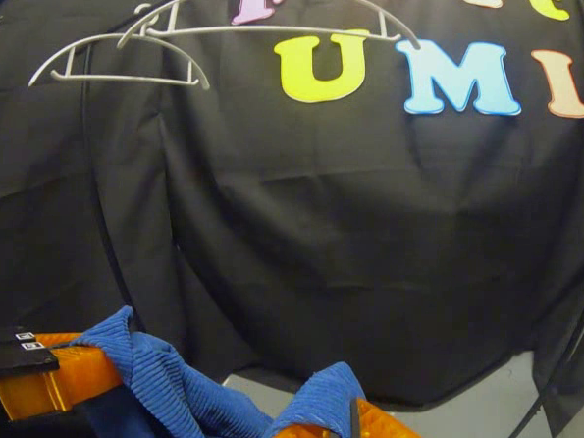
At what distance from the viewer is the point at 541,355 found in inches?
34.34

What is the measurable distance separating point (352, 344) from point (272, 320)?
30.5cm

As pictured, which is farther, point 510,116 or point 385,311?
point 385,311

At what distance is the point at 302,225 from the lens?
3.142 ft

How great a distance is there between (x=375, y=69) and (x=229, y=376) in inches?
58.80

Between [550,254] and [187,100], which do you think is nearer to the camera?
[550,254]

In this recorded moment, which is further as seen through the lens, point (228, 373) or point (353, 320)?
point (228, 373)

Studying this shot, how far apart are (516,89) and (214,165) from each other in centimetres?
99.3

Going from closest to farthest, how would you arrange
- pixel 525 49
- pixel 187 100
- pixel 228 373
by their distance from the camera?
1. pixel 525 49
2. pixel 187 100
3. pixel 228 373

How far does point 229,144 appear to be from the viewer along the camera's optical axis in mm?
1004

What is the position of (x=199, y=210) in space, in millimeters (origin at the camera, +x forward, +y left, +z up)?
(1091, 329, 40)

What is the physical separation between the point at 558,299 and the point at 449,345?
47.1cm

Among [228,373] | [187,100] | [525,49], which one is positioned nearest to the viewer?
[525,49]

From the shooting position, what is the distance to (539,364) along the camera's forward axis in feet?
2.89

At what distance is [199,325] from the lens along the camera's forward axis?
1.22 metres

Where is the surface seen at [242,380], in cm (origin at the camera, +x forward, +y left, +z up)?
(123.6, 25.0, -80.7)

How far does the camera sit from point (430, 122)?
0.79 meters

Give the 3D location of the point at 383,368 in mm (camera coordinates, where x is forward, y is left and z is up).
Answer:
(1013, -328, -631)

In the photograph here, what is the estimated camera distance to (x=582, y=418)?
0.842 ft

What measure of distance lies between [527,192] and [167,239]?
1.21 meters

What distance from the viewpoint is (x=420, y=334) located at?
937mm

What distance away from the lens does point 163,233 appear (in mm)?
1084

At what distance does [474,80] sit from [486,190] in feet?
1.25
